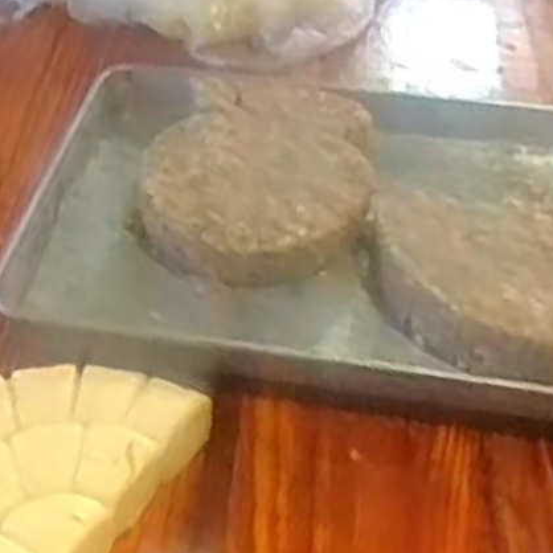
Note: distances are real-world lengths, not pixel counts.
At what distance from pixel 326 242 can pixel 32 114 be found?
405 millimetres

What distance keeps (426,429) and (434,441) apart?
13 mm

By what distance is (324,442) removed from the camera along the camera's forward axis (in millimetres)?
750

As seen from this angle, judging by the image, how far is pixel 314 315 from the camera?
0.870 m

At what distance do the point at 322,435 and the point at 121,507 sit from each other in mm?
169

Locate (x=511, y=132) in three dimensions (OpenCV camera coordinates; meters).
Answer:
(0.232, -0.142, 1.041)

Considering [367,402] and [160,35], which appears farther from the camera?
[160,35]

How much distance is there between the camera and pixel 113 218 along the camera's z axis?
945 millimetres

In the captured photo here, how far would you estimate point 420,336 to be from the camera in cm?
83.9

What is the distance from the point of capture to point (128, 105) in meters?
1.073

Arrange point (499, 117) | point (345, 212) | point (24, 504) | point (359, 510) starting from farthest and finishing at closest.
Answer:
point (499, 117), point (345, 212), point (359, 510), point (24, 504)

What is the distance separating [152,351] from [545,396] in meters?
0.285

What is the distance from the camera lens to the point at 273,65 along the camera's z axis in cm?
115.1

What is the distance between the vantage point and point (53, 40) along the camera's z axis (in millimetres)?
1207

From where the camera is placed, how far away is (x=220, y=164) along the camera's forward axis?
3.022ft

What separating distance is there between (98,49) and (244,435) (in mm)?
597

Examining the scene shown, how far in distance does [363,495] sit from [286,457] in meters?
0.061

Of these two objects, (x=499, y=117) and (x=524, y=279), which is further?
(x=499, y=117)

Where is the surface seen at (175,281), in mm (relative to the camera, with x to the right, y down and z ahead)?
(-86, 4, 878)

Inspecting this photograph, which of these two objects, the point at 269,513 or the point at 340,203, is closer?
the point at 269,513

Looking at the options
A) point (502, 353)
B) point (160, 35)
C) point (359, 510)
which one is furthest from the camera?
point (160, 35)

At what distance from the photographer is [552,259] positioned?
830 mm

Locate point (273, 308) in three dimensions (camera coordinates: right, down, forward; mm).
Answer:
(-3, 27, 863)
